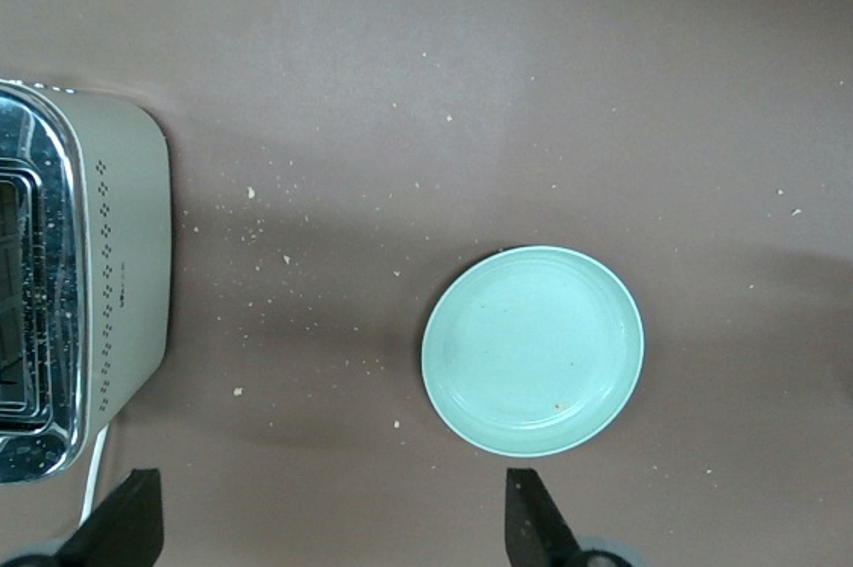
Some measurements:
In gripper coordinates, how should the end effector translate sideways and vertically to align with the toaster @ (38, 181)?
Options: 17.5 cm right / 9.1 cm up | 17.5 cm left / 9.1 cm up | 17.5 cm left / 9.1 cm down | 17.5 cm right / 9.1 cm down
17.5 cm left / 9.1 cm up
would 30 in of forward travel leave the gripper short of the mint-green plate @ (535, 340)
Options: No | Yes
No
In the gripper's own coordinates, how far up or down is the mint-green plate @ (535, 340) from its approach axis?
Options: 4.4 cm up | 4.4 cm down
4.4 cm down
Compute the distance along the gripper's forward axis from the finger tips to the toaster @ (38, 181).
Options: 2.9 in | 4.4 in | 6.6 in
6.6 in
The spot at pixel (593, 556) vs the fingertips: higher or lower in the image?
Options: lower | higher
lower
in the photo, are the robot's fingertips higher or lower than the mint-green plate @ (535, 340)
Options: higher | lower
lower
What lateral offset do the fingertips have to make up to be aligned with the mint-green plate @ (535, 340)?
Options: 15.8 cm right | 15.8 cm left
15.8 cm right
